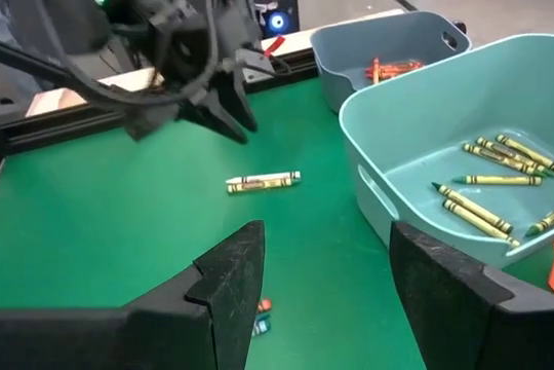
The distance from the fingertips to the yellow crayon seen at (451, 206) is 28.5 cm.
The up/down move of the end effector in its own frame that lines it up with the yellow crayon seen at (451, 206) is 9.3 cm down.
